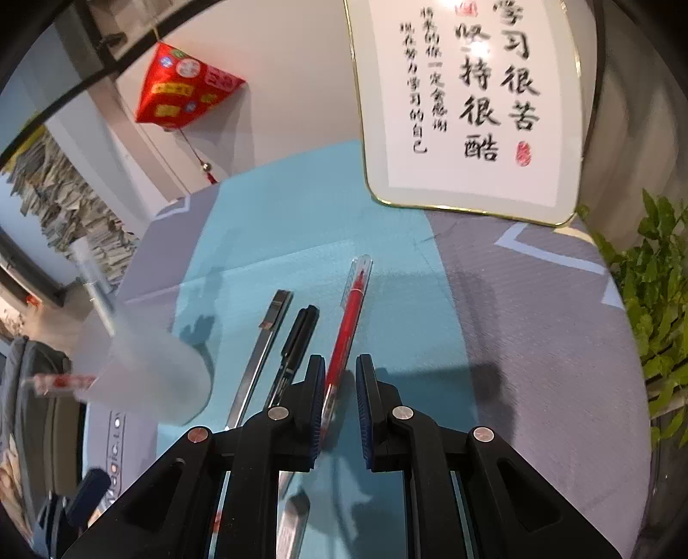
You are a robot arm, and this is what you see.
Please report the distance between the lens and the framed calligraphy board at pixel (468, 102). Report lengths in centimeters. Use a full sentence.
From where the picture was taken, the framed calligraphy board at pixel (468, 102) is about 14.5 centimetres away.
Does the surface at (483, 395) lie beyond 20 centimetres of the camera?
No.
distance from the framed calligraphy board at pixel (468, 102) to the surface at (320, 315) (centimeters)? Use a full sentence.
The framed calligraphy board at pixel (468, 102) and the surface at (320, 315) sit about 20.0 centimetres from each other.
Please tell me the depth of the surface at (210, 105) as seen from the camera. Report lengths in centimeters. Use a full sentence.
The surface at (210, 105) has a depth from the camera of 35.5 centimetres.
Say the depth of the surface at (462, 374). Report lengths in centimeters. Use a full sentence.
The distance from the camera to the surface at (462, 374) is 14.3 centimetres.
Find the depth of the surface at (424, 344). Report lengths in centimeters. Use a full sentence.
The surface at (424, 344) lies at roughly 15.9 centimetres from the camera.
How far off is the surface at (483, 395) from the surface at (424, 344) (centimeters)? Use a full sentence.
A string stretched from the surface at (424, 344) to the surface at (483, 395) would measure 5.0 centimetres.
